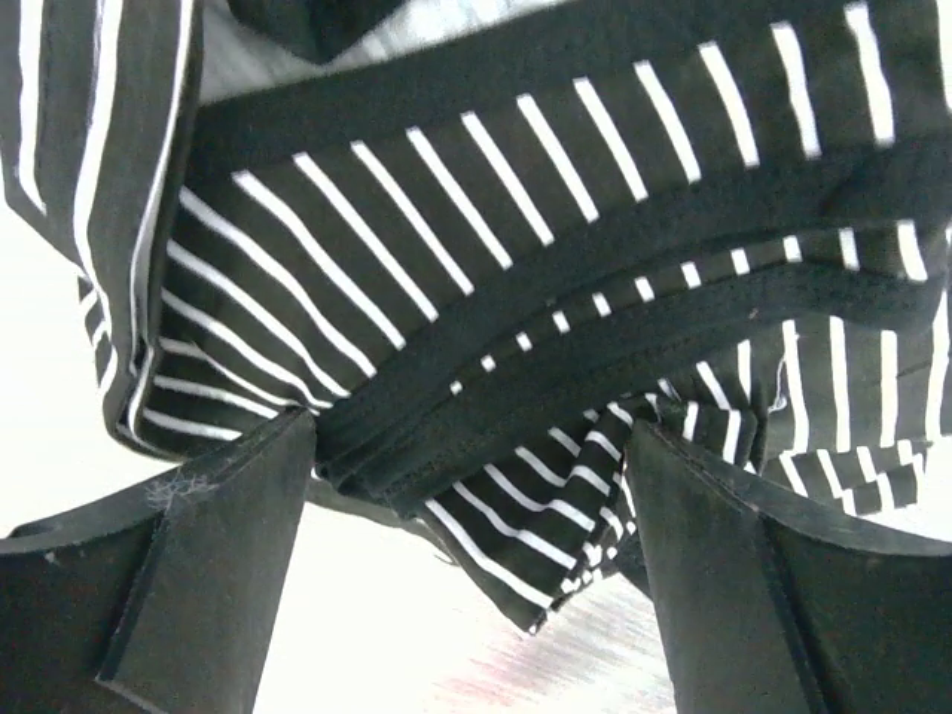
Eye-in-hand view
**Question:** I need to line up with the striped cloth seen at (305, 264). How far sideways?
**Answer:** Left 1.3 in.

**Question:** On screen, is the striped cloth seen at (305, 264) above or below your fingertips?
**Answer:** Above.

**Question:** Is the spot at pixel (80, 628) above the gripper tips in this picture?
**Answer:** No.

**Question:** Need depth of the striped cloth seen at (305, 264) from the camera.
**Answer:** 4.8 in.

